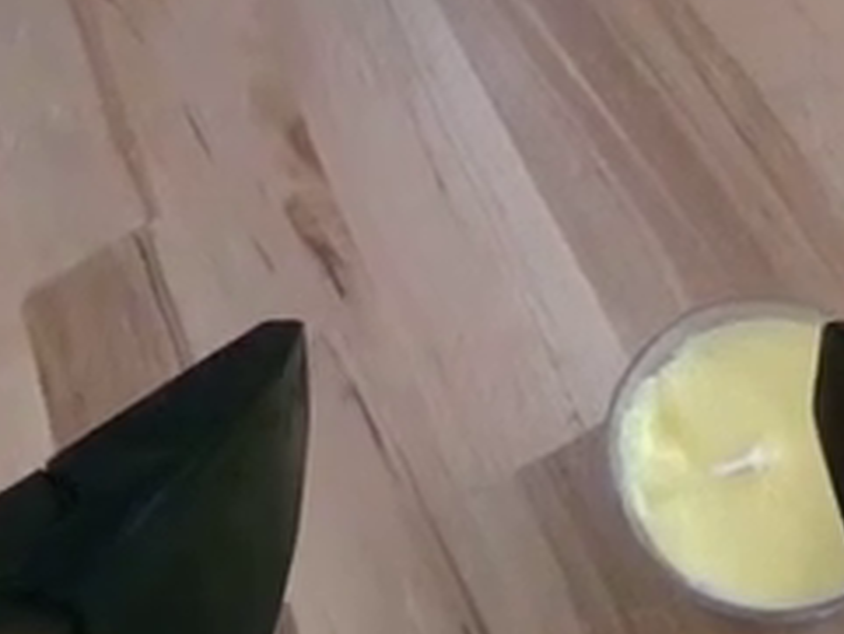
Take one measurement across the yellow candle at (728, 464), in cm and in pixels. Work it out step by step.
Real size ≈ 4.9 cm
Edges: (705, 313), (751, 611)
Size in the image = sqrt((751 - 705)^2 + (611 - 313)^2) = 302 px
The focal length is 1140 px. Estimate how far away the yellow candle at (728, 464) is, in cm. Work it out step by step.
Distance = focal length * real size / size in the image = 1140 * 4.9 / 302 = 18.5 cm
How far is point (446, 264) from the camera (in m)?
0.260
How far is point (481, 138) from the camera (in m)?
0.270
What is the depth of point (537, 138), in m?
0.265
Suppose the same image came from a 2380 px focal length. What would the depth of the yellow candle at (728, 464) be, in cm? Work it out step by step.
Distance = focal length * real size / size in the image = 2380 * 4.9 / 302 = 38.6 cm
